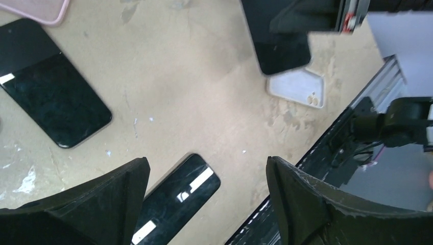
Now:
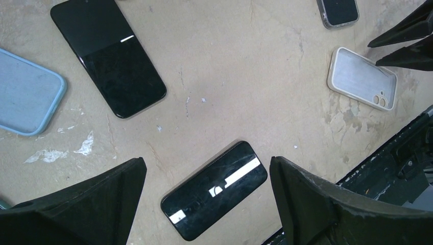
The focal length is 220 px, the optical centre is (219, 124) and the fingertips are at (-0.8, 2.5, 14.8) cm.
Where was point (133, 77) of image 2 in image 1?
[74, 105]
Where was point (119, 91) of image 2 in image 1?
[60, 121]
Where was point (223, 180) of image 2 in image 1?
[179, 193]
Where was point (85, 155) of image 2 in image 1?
[27, 193]
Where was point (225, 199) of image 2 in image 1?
[183, 211]
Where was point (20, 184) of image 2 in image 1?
out of view
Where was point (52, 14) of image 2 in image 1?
out of view
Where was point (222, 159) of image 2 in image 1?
[176, 173]
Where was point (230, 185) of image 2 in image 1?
[186, 197]
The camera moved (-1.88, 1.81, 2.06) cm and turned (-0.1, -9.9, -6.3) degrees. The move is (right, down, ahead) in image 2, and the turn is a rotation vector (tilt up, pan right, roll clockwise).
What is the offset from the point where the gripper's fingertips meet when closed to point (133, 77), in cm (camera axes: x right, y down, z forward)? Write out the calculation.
Same point in image 1: (74, 105)
Lens distortion: small
With the camera's turn undone = (74, 105) rotated by (0.1, 9.9, 6.3) degrees = (126, 94)
Parallax in y = 94 - 77 = 17 px
Pixels from centre = 94 - 124 = -30 px
Depth = (focal length · move down - pixels from centre · move ahead) / parallax = (220 · 1.81 - (-30) · 2.06) / 17 = (398.2 - (-61.8)) / 17 = 460 / 17 = 27.1 cm
Right of the camera = (x - centre x) · depth / focal length = (133 - 219) · 27.1 / 220 = -10.6 cm
Down from the camera = (y - centre y) · depth / focal length = (77 - 124) · 27.1 / 220 = -5.8 cm
From the fingertips = (right, down, depth) - fingertips = (-10.6, -5.8, 27.1) - (-0.8, 2.5, 14.8) = (-9.8, -8.3, 12.3) cm
Between the fingers? no
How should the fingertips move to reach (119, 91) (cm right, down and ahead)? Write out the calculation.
Same point in image 1: (60, 121)
Lens distortion: small
With the camera's turn undone = (60, 121) rotated by (0.1, 9.9, 6.3) degrees = (113, 107)
Parallax in y = 107 - 91 = 16 px
Pixels from centre = 107 - 124 = -17 px
Depth = (focal length · move down - pixels from centre · move ahead) / parallax = (220 · 1.81 - (-17) · 2.06) / 16 = (398.2 - (-35.02)) / 16 = 433.22 / 16 = 27.1 cm
Right of the camera = (x - centre x) · depth / focal length = (119 - 219) · 27.1 / 220 = -12.3 cm
Down from the camera = (y - centre y) · depth / focal length = (91 - 124) · 27.1 / 220 = -4.1 cm
From the fingertips = (right, down, depth) - fingertips = (-12.3, -4.1, 27.1) - (-0.8, 2.5, 14.8) = (-11.5, -6.6, 12.3) cm
Between the fingers? no
